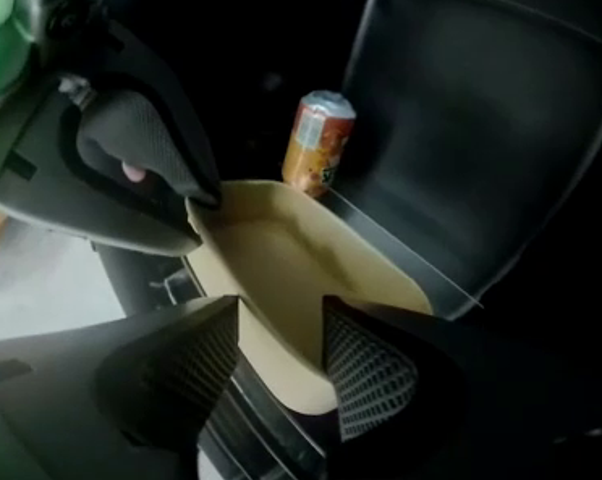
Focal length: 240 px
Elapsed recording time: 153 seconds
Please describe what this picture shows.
A dark, tilted view from a gripper shows its two textured fingers at an empty beige container, with a drink can beyond it, another gripper-like device on the left and a black surface on the right.

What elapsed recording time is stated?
153 seconds

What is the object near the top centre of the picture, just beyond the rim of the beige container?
A drink can

How far away from the viewer does the spot at pixel 389,25 sit?
Roughly 20.5 centimetres.

What's the camera depth reading for the orange drink can seen at 319,144?
Roughly 24.3 centimetres.

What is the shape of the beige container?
Rectangular with rounded corners

